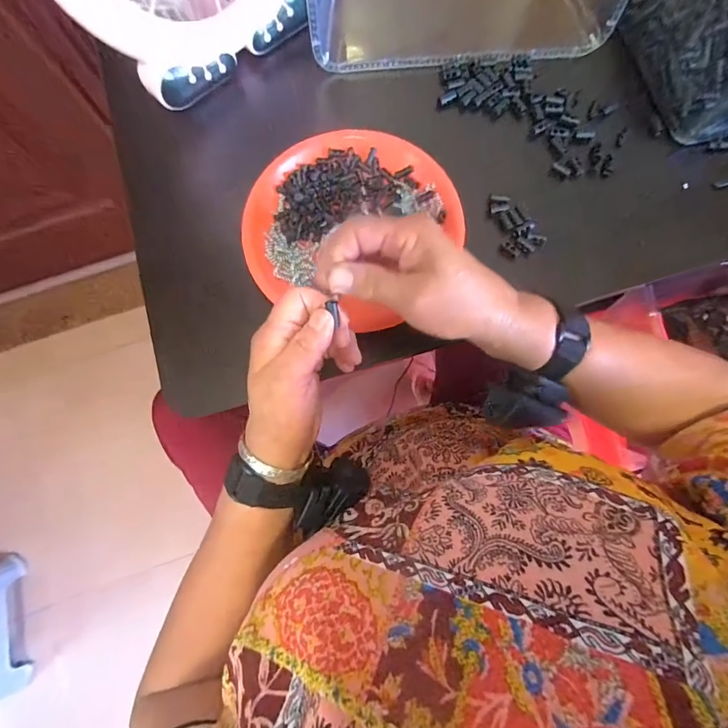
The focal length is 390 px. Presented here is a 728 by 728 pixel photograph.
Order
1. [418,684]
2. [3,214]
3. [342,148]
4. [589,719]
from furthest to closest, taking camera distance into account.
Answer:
[3,214] → [342,148] → [418,684] → [589,719]

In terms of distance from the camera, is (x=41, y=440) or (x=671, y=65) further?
(x=41, y=440)

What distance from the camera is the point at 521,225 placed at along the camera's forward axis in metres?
0.373

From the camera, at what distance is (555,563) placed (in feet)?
0.625

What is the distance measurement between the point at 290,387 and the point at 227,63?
0.364 meters

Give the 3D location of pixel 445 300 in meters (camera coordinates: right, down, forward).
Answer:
(0.050, -0.040, 0.243)

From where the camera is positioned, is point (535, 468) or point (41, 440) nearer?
point (535, 468)

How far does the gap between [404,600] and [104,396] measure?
1.374m

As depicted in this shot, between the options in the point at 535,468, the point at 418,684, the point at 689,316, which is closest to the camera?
the point at 418,684

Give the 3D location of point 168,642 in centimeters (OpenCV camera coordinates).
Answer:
(-14.3, 20.2, 29.0)

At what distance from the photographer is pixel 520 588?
188 millimetres

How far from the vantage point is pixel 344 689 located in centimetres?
17.4

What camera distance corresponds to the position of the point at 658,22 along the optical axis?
1.279 feet

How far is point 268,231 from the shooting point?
0.363 metres

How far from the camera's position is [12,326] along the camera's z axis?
117.0 centimetres

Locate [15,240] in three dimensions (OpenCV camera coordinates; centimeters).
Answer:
(-107.0, -37.9, 117.9)

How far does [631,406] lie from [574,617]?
19.6 cm

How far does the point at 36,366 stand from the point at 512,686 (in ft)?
4.822

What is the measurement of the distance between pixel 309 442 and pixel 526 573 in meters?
0.157

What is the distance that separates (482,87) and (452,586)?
45.1cm

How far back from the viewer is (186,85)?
0.378 m

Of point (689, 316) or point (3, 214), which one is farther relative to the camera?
point (3, 214)

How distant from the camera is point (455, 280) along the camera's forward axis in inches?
9.42
